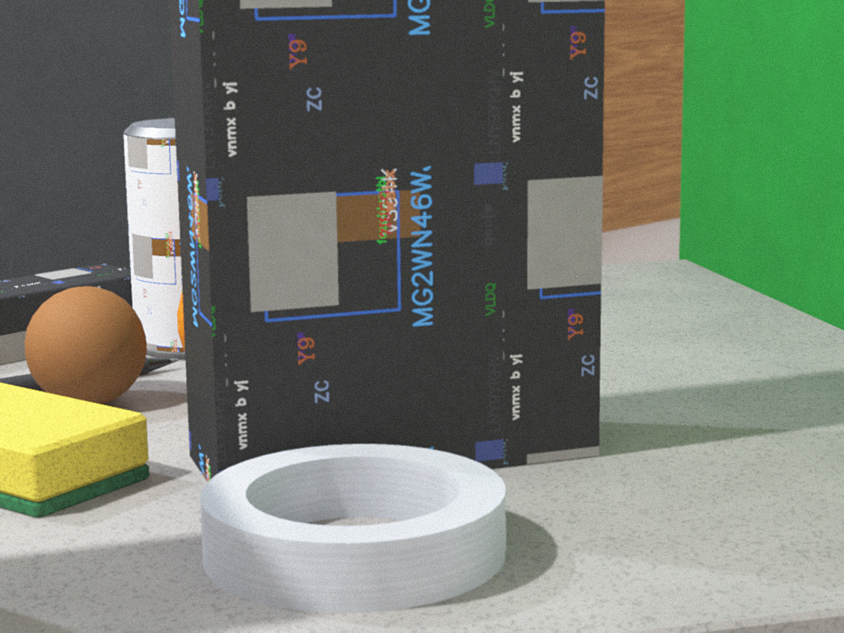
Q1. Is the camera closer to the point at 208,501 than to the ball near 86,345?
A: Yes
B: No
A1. A

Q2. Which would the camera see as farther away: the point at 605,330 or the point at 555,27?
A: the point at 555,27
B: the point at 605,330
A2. B

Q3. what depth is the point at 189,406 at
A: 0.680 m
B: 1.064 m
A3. A

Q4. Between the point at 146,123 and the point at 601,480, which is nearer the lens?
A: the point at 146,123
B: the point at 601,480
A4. B

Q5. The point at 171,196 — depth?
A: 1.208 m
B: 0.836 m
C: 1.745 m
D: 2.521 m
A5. B

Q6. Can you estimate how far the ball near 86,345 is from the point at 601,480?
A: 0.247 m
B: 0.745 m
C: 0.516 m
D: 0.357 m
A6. A

